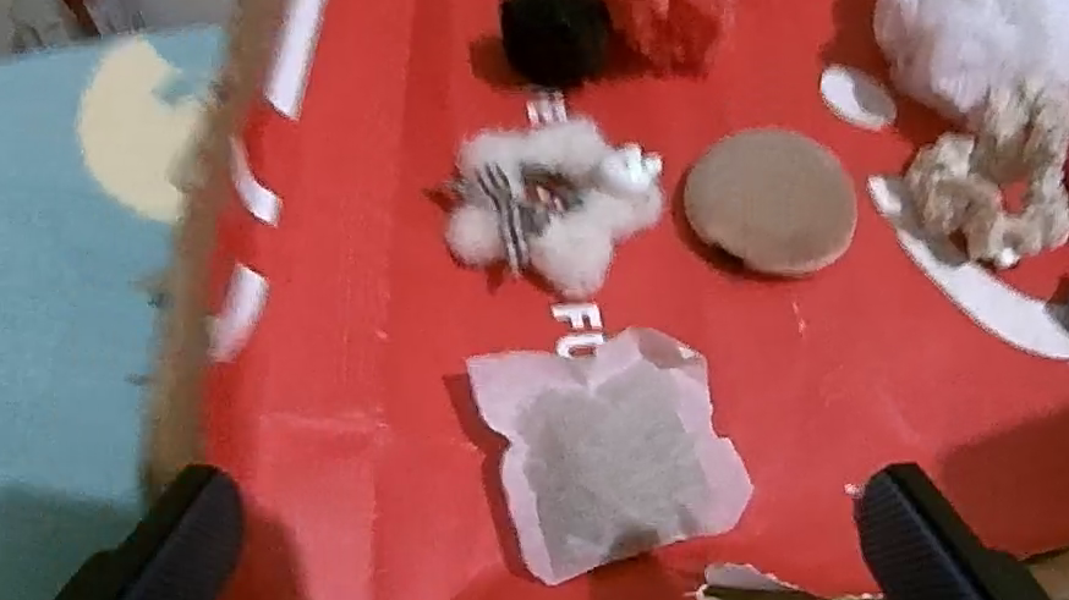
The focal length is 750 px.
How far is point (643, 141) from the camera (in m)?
0.241
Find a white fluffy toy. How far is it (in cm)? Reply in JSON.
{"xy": [548, 204], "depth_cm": 20.9}
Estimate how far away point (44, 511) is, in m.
0.162
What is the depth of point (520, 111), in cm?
24.8
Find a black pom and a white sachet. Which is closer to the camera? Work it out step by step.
Black pom: pixel (554, 36), depth ≈ 23.1 cm
White sachet: pixel (610, 472), depth ≈ 16.6 cm
Compare the depths: 16.6 < 23.1
Closer to the camera: white sachet
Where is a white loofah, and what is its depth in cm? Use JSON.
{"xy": [988, 9], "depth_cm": 22.0}
